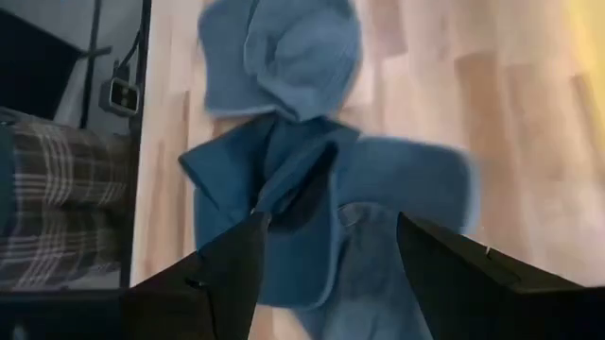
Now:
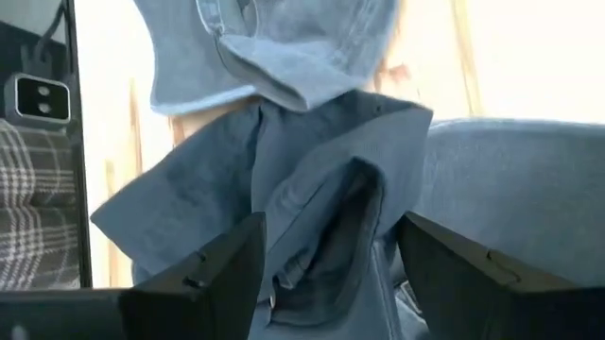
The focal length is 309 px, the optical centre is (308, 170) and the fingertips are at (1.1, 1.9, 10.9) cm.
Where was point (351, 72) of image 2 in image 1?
[324, 107]
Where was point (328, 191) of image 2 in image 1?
[312, 160]
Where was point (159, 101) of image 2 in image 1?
[210, 107]
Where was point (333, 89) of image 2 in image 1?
[314, 114]
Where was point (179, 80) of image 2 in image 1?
[225, 97]
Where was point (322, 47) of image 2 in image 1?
[312, 92]
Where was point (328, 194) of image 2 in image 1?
[311, 161]
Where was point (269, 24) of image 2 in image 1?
[285, 75]
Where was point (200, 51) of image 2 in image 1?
[241, 83]
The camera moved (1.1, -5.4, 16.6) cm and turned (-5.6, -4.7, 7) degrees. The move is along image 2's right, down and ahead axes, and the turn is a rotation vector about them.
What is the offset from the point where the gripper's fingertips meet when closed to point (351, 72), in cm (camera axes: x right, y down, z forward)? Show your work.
In image 1: (324, 107)
Lens distortion: small, but the parallax is too slight for a reliable depth
Depth by eye ≈ 18.2 cm
Right of the camera = (x − centre x) × depth ÷ focal length = (351 − 308) × 18.2 ÷ 309 = 2.5 cm
Down from the camera = (y − centre y) × depth ÷ focal length = (72 − 170) × 18.2 ÷ 309 = -5.8 cm
Offset = (right, down, depth) − fingertips = (2.5, -5.8, 18.2) − (1.1, 1.9, 10.9) = (1.4, -7.7, 7.3) cm
Between the fingers? no
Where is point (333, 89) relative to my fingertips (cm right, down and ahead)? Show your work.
In image 1: (314, 114)
Lens distortion: small
Without the rotation = (314, 114) rotated by (5.6, 4.7, -7) degrees = (331, 80)
Disparity in y = 80 − 89 = -9 px, too small to triangulate
Depth by eye ≈ 16.5 cm
Right of the camera = (x − centre x) × depth ÷ focal length = (333 − 308) × 16.5 ÷ 309 = 1.3 cm
Down from the camera = (y − centre y) × depth ÷ focal length = (89 − 170) × 16.5 ÷ 309 = -4.3 cm
Offset = (right, down, depth) − fingertips = (1.3, -4.3, 16.5) − (1.1, 1.9, 10.9) = (0.2, -6.2, 5.6) cm
Between the fingers? no
